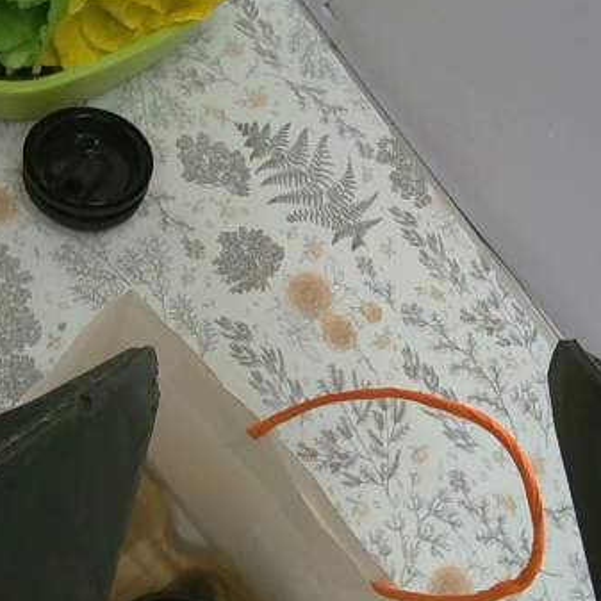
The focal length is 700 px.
* **width across the lid at <88, 159>:** 3.5 inches
* **the lid at <88, 159> depth:** 20.8 inches
